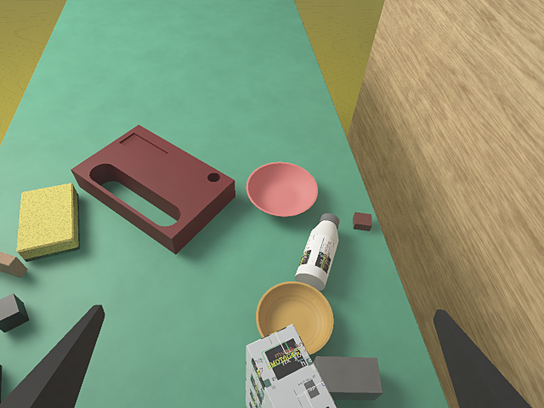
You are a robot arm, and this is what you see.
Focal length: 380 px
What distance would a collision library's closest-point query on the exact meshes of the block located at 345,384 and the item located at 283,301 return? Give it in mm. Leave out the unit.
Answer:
7
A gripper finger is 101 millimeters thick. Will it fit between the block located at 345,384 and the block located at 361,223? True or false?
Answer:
True
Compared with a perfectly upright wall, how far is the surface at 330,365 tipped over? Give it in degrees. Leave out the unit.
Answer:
90
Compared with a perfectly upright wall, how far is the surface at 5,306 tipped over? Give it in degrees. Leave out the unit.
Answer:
90
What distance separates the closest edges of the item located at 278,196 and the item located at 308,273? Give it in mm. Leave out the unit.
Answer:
22
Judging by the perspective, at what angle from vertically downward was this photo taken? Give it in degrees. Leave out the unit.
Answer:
39
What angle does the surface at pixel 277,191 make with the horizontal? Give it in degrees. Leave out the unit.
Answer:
0
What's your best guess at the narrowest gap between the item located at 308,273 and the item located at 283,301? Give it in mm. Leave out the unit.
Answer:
5
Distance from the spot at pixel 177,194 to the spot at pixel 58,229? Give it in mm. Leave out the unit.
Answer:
174
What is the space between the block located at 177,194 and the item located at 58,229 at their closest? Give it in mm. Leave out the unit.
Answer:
12
